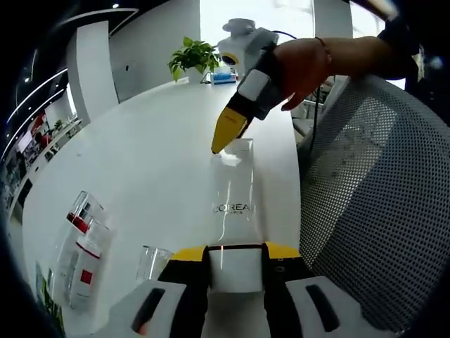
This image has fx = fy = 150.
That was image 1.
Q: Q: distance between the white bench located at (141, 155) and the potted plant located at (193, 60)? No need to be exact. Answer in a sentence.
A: The vector from the white bench located at (141, 155) to the potted plant located at (193, 60) has a length of 88 centimeters.
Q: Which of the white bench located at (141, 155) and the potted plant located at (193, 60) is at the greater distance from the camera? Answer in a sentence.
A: Of the pair the white bench located at (141, 155) and the potted plant located at (193, 60), the one farther out is the potted plant.
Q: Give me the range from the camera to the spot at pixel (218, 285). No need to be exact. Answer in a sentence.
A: The range from the camera to the spot at pixel (218, 285) is 9 centimeters.
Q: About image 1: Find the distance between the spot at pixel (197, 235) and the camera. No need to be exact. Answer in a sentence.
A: The spot at pixel (197, 235) appears at a camera distance of 13 centimeters.
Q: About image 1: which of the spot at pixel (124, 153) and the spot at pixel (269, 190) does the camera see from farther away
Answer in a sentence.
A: Out of the spot at pixel (124, 153) and the spot at pixel (269, 190), the one further from the camera is the spot at pixel (124, 153).
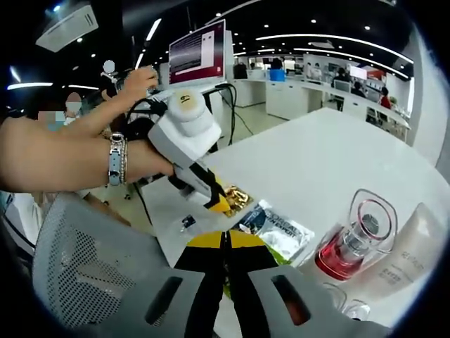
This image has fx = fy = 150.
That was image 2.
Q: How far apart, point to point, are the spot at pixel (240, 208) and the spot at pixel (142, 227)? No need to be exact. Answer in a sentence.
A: Going straight from the spot at pixel (240, 208) to the spot at pixel (142, 227) covers 117 centimeters.
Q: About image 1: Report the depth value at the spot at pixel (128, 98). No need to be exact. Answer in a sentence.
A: The spot at pixel (128, 98) is at a depth of 225 centimeters.
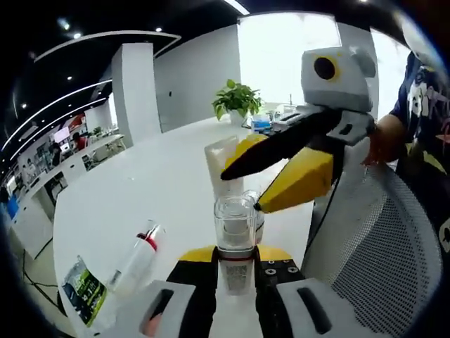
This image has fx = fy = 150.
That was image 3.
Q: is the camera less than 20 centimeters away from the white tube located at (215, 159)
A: Yes
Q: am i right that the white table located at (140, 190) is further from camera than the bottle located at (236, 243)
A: Yes
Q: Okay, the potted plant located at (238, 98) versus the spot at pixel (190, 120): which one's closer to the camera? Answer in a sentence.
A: Between the potted plant located at (238, 98) and the spot at pixel (190, 120), the one closer to the camera is the potted plant located at (238, 98).
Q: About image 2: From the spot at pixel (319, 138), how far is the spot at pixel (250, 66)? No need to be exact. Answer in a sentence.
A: Between the spot at pixel (319, 138) and the spot at pixel (250, 66), the distance is 527 centimeters.
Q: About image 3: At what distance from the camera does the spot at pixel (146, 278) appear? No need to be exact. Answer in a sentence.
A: Seen from the camera, the spot at pixel (146, 278) lies at a depth of 18 centimeters.
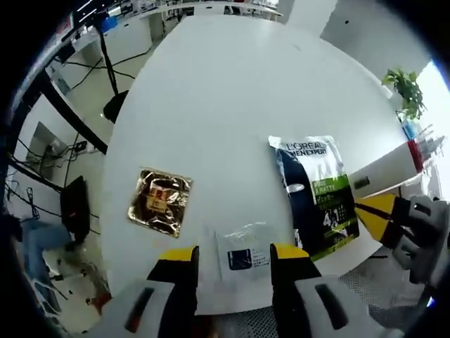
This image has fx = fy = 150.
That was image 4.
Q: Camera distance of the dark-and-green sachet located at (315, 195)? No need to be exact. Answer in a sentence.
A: The distance from the camera to the dark-and-green sachet located at (315, 195) is 16 centimeters.
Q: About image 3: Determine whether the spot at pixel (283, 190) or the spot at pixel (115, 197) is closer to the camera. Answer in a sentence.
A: Between the spot at pixel (283, 190) and the spot at pixel (115, 197), the one that comes first in depth is the spot at pixel (283, 190).
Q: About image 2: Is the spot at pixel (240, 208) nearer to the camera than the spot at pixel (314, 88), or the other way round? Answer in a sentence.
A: Of the spot at pixel (314, 88) and the spot at pixel (240, 208), the lower depth value goes to the spot at pixel (240, 208).
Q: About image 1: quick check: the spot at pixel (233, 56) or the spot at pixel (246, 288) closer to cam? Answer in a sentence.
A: Between the spot at pixel (233, 56) and the spot at pixel (246, 288), the one closer to the camera is the spot at pixel (246, 288).
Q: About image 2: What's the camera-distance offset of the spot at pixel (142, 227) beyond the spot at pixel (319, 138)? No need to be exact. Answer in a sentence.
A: The camera's distance to the spot at pixel (142, 227) is greater than its distance to the spot at pixel (319, 138) by 59 centimeters.
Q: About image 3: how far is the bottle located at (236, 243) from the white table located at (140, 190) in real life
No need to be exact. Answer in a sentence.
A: Measured in 3D, the distance from the white table located at (140, 190) to the bottle located at (236, 243) is 43 centimeters.
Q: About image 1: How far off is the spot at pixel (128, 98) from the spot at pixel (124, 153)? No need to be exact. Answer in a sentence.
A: A string stretched from the spot at pixel (124, 153) to the spot at pixel (128, 98) would measure 326 centimeters.
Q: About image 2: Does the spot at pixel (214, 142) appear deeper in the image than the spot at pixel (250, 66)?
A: No
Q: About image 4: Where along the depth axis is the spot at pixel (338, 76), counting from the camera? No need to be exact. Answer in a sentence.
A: The camera is separated from the spot at pixel (338, 76) by 30 centimeters.
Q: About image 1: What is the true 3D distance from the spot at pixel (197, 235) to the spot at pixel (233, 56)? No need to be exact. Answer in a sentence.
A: The real-world distance between the spot at pixel (197, 235) and the spot at pixel (233, 56) is approximately 22 centimeters.
